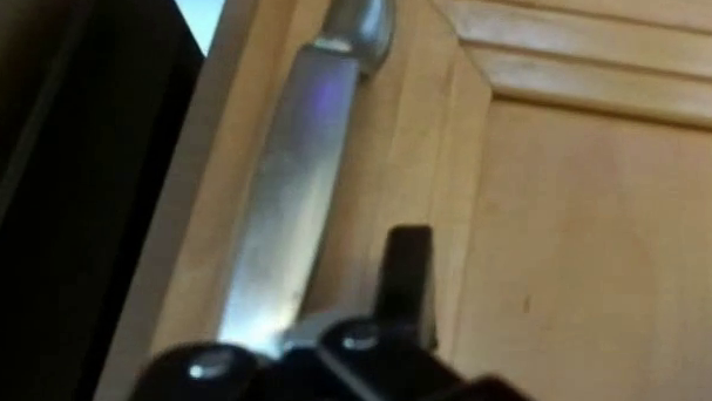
delta depth the spot at pixel [517, 144] vs the spot at pixel [327, 340]? Give it in inches. No need to be exact.
Answer: 4
How distant is the spot at pixel [517, 144] from the spot at pixel [596, 61]? Give it in inches. No need to be exact.
Answer: 1
If you measured straight from the spot at pixel [628, 116] to the spot at pixel [62, 367] with a ruler, what would you get? Give it in inches. No need to be exact.
Answer: 6
How much distance separates the camera from the spot at pixel [652, 283]? Give it in inches. No need to be exact.
Answer: 8
The spot at pixel [327, 340] from the spot at pixel [405, 184], distance? Give it in inches. No need to be exact.
Answer: 3
